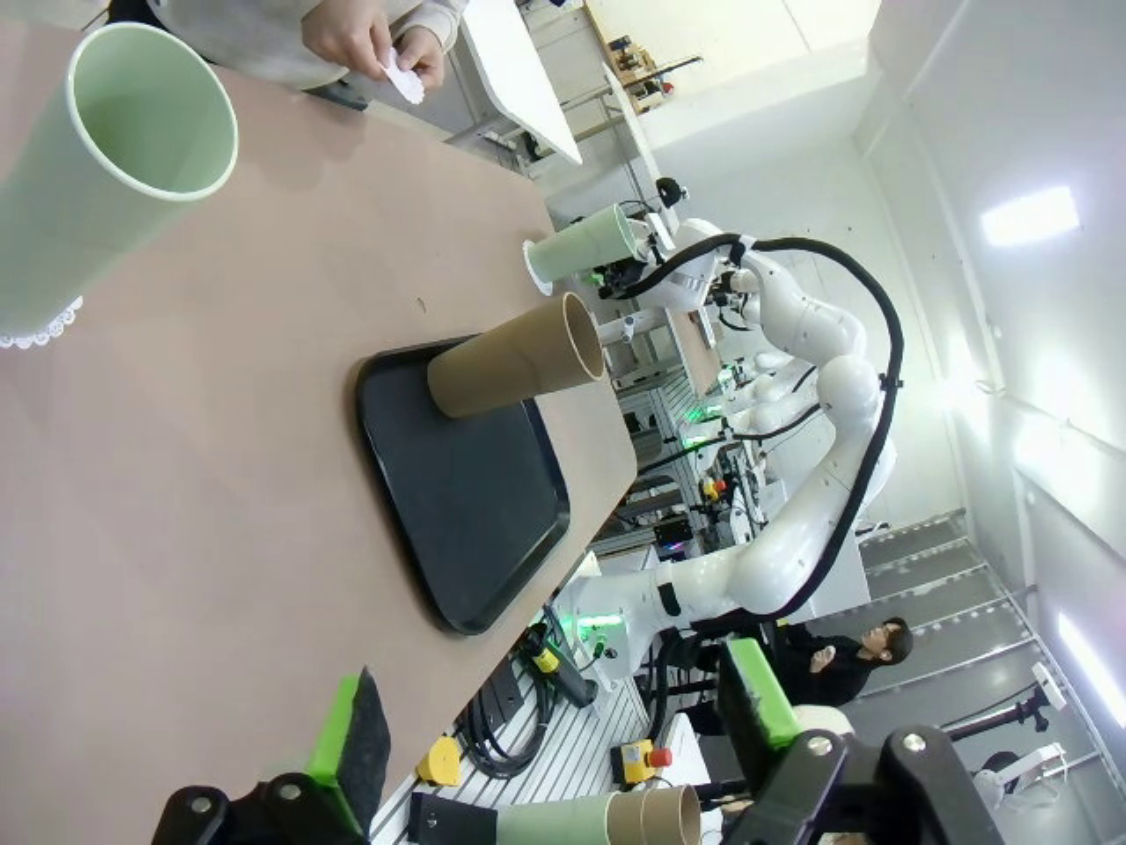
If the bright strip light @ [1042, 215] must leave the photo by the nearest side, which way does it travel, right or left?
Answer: right
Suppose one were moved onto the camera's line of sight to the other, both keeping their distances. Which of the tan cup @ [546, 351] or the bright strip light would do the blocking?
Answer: the tan cup
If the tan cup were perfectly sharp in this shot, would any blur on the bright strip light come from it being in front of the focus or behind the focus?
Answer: behind the focus
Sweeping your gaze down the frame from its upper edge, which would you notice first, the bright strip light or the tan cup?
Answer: the bright strip light
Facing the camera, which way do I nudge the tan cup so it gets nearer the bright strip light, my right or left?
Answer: left
